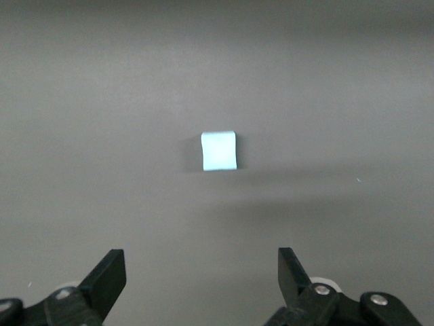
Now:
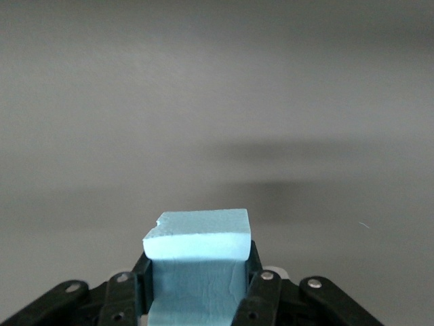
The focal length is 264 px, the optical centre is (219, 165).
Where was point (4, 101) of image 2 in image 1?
[75, 94]
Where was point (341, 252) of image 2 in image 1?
[345, 206]
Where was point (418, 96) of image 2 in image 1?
[395, 74]
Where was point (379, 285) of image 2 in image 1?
[379, 233]
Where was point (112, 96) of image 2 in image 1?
[158, 85]
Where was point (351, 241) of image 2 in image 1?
[352, 195]
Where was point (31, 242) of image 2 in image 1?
[91, 209]
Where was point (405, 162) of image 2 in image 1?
[390, 127]
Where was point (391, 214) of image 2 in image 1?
[383, 171]
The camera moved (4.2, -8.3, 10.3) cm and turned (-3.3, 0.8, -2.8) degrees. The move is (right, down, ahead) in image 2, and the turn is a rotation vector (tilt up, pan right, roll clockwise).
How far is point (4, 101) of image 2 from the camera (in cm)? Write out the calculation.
Match in image 1: (75, 94)
Lens distortion: small
With the camera's turn undone = (75, 94) rotated by (3.3, -0.8, 2.8) degrees = (72, 70)
Disparity in x = 72 − 4 = 68 px
Pixels from centre = 72 − 219 = -147 px
Depth = (focal length × move right − pixels from centre × move ahead) ÷ disparity = (264 × 4.2 − (-147) × 10.3) ÷ 68 = (1108.8 − (-1514.1)) ÷ 68 = 2622.9 ÷ 68 = 38.6 cm
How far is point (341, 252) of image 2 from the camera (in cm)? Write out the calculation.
Match in image 1: (345, 206)
Lens distortion: small
With the camera's turn undone = (345, 206) rotated by (3.3, -0.8, 2.8) degrees = (338, 196)
Disparity in y = 196 − 252 = -56 px
Pixels from centre = 196 − 165 = 31 px
Depth = (focal length × move down − pixels from centre × move ahead) ÷ disparity = (264 × (-8.3) − 31 × 10.3) ÷ (-56) = (-2191.2 − 319.3) ÷ (-56) = -2510.5 ÷ (-56) = 44.8 cm
